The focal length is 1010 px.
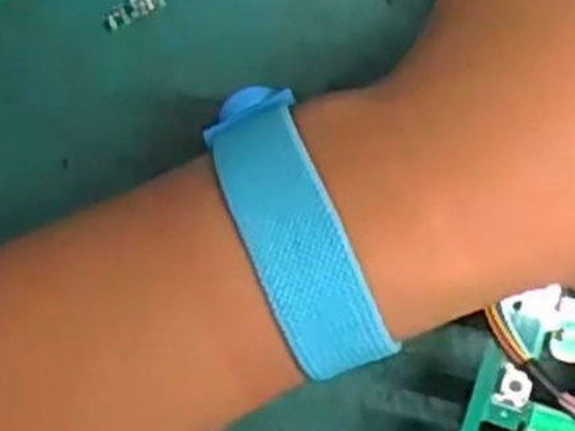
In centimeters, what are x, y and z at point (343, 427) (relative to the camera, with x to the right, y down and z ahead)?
(1.6, 5.9, 28.2)

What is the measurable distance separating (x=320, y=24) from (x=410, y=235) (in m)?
0.108

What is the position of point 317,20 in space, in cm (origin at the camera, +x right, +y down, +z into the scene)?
(0.9, -5.6, 29.0)

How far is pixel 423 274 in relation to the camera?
0.202 meters

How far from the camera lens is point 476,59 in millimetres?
203

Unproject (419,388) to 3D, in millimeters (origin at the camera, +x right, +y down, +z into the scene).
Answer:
(36, 47, 280)

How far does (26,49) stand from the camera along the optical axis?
29.6 cm

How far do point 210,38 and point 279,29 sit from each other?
2.0 centimetres

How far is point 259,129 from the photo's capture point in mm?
219

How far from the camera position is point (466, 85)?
201mm

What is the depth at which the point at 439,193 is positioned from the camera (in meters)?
0.199

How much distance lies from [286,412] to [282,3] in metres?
0.116

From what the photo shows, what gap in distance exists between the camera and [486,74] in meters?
0.200

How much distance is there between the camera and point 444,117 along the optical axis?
200 millimetres

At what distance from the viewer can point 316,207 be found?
203mm
